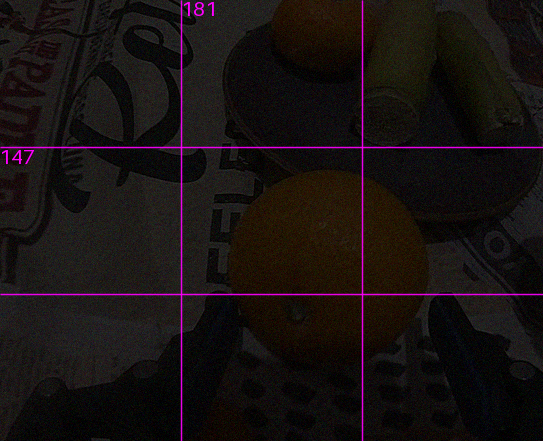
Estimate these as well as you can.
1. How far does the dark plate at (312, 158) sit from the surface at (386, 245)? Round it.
8 cm
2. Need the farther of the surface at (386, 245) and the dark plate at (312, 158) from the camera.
the dark plate at (312, 158)
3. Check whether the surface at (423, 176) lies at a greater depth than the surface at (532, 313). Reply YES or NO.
YES
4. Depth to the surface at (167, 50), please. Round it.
21 cm
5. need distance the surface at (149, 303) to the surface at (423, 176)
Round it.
14 cm
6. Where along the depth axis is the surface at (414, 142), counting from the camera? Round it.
18 cm
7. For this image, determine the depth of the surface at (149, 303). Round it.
14 cm
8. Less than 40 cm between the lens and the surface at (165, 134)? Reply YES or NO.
YES
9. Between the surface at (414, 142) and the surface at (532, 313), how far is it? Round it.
11 cm
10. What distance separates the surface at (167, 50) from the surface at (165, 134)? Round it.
7 cm
